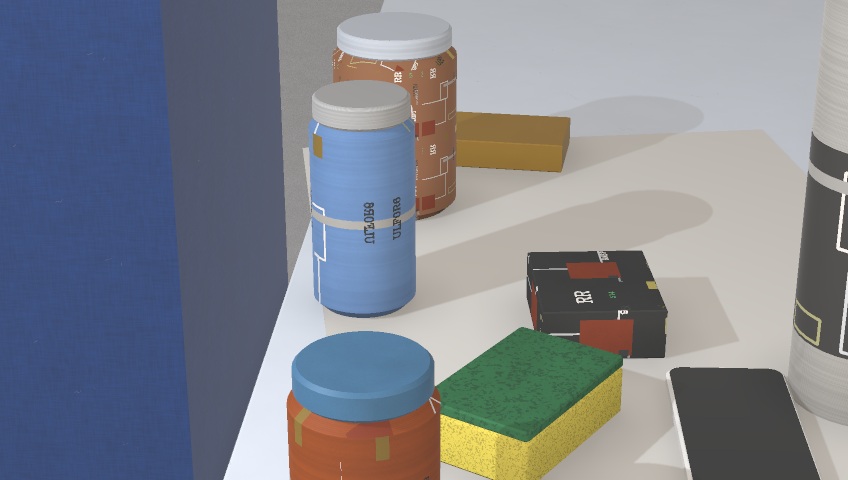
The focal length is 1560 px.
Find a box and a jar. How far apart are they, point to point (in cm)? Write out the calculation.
Box: pixel (512, 141), depth ≈ 122.6 cm
Jar: pixel (363, 197), depth ≈ 94.8 cm
Offset across the image ≈ 11.8 cm
Depth offset = 122.6 - 94.8 = 27.8 cm
Total distance = sqrt(offset across the image^2 + depth offset^2) = sqrt(11.8^2 + 27.8^2) = 30.2 cm
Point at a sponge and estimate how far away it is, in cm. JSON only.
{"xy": [526, 405], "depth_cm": 80.8}
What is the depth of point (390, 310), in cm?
98.3
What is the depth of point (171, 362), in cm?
193.4
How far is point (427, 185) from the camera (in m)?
1.12
